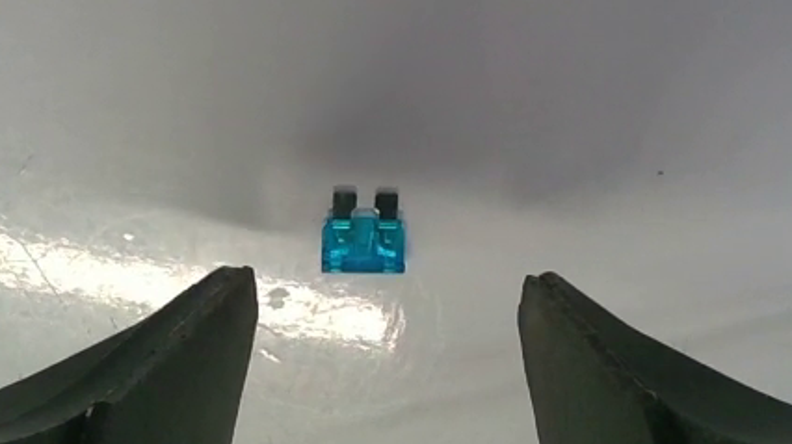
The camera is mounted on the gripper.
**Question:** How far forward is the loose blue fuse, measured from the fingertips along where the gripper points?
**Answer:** 1.3 centimetres.

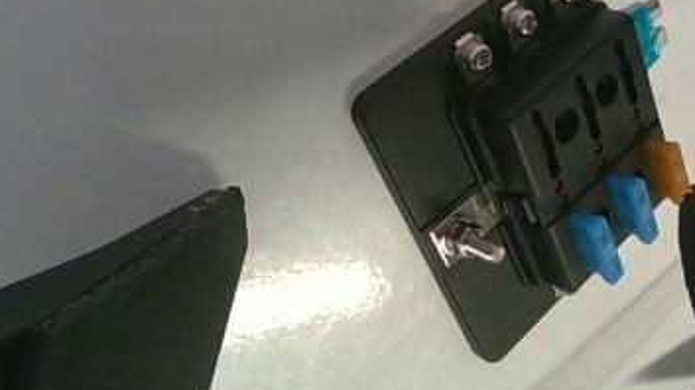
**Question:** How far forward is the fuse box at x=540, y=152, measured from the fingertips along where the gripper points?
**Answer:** 2.0 centimetres.

